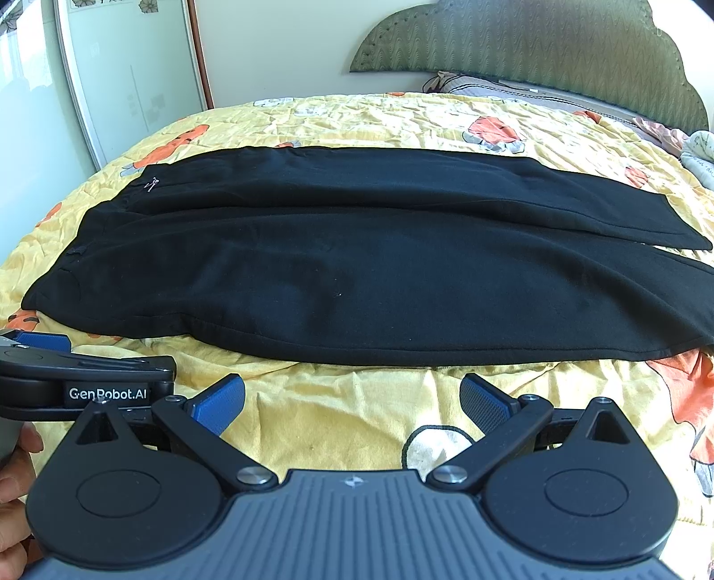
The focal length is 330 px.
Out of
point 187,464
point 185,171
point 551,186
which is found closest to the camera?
point 187,464

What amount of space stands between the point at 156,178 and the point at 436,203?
38.8 centimetres

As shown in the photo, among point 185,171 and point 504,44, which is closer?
point 185,171

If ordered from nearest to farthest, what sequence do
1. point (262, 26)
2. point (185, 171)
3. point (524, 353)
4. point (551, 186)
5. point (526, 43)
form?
point (524, 353) → point (551, 186) → point (185, 171) → point (526, 43) → point (262, 26)

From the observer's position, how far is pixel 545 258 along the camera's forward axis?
23.2 centimetres

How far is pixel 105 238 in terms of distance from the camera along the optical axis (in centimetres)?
29.6

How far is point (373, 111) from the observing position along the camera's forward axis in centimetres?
55.6

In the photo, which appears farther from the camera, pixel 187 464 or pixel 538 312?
pixel 538 312

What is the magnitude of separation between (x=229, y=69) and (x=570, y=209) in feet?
5.578

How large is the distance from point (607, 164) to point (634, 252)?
273mm

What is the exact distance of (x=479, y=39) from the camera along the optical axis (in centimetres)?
103.5

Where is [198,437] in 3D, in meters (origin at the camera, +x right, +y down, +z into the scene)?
(-0.037, 0.032, 0.067)

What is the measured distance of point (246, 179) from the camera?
0.334 meters

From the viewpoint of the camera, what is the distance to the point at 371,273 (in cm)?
23.2

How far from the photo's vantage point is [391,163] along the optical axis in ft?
1.168

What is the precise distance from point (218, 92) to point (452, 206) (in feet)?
5.537

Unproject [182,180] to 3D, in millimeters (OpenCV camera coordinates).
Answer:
(-228, -157, 381)

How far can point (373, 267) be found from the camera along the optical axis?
0.236 metres

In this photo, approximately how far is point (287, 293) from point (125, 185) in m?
0.433

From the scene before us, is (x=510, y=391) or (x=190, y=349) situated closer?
(x=510, y=391)

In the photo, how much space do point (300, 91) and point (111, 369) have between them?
1630 millimetres

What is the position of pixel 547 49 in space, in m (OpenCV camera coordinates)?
(0.862, -1.114, 0.983)

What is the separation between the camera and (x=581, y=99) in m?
1.092
